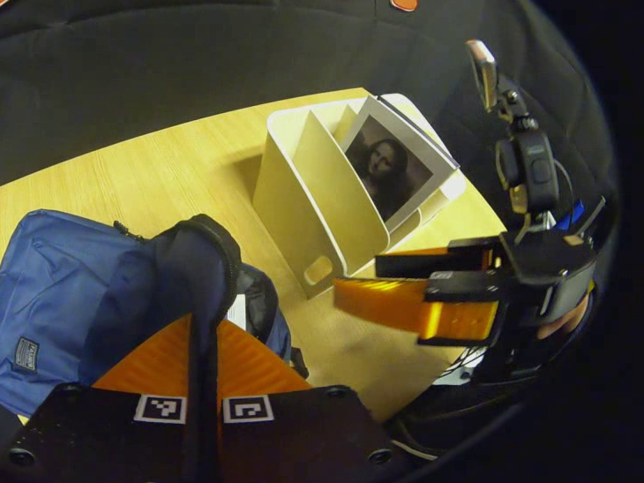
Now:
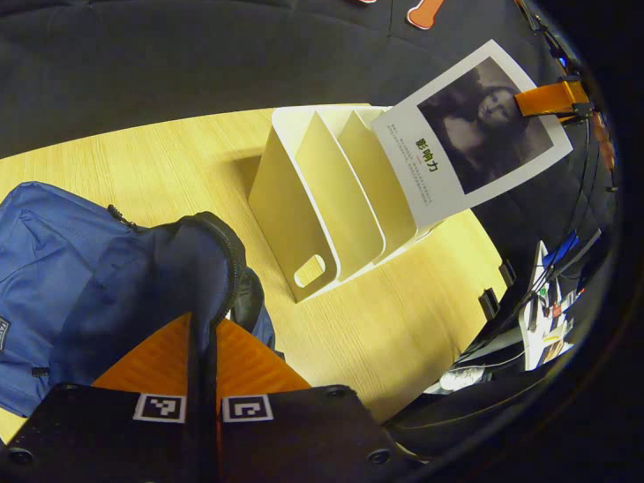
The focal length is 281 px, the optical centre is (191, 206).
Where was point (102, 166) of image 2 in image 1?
[105, 181]
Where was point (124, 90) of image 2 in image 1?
[117, 104]
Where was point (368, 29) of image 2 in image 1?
[354, 17]
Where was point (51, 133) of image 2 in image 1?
[51, 153]
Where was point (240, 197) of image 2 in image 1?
[244, 199]
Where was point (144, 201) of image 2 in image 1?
[150, 213]
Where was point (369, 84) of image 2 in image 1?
[361, 69]
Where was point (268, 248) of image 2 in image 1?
[277, 248]
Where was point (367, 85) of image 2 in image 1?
[359, 70]
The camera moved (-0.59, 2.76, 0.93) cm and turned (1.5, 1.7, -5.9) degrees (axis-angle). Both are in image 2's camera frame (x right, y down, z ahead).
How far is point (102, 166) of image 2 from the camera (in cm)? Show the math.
Same point in image 1: (105, 181)
Lens distortion: too large to triangulate
Depth by eye ≈ 51.4 cm
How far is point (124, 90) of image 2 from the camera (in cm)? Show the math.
Same point in image 1: (117, 104)
Lens distortion: too large to triangulate
Depth by eye ≈ 46.2 cm
